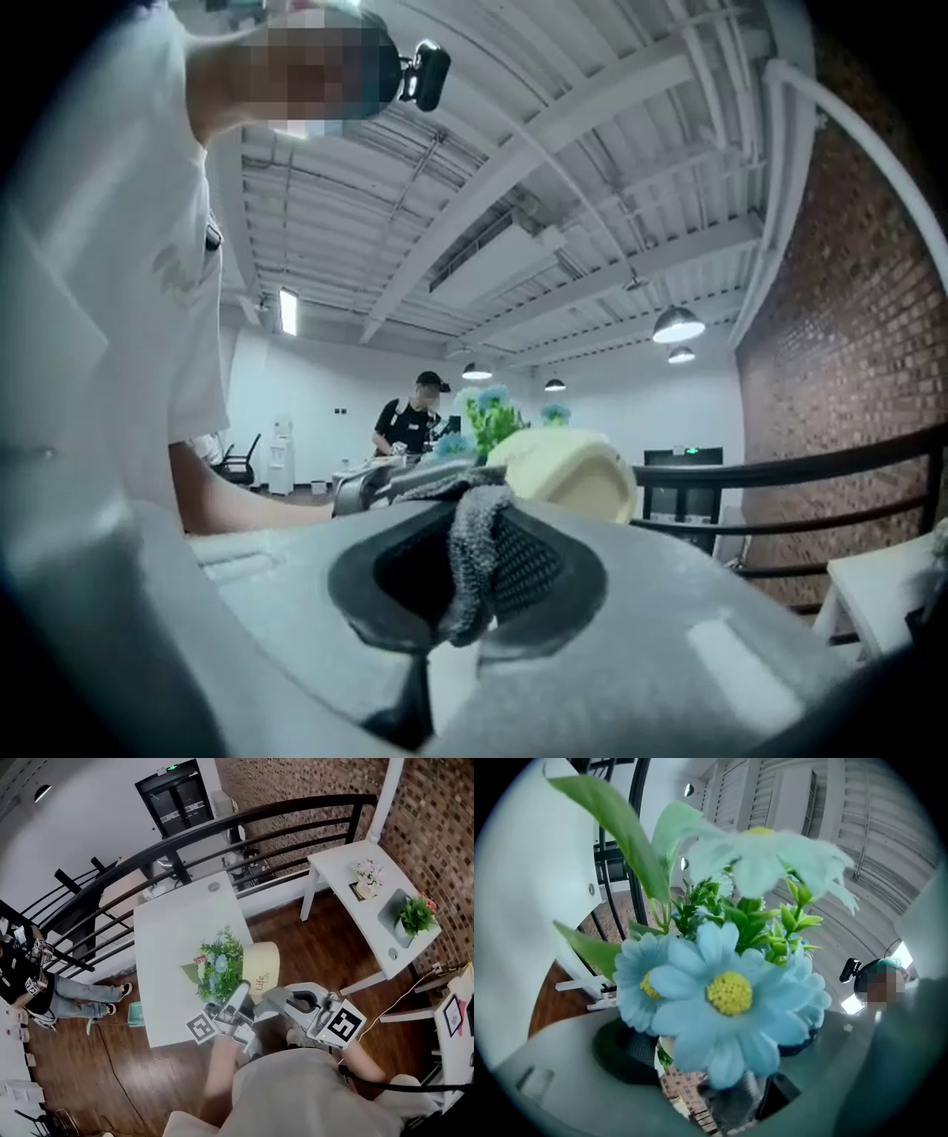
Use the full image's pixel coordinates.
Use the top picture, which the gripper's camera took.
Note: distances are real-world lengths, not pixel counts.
the point at <670, 453> / the point at <655, 245> distance	4.78 m
the point at <670, 453> distance to camera	4.21 m
nearer item, the point at <647, 454> vs the point at <655, 245>	the point at <655, 245>
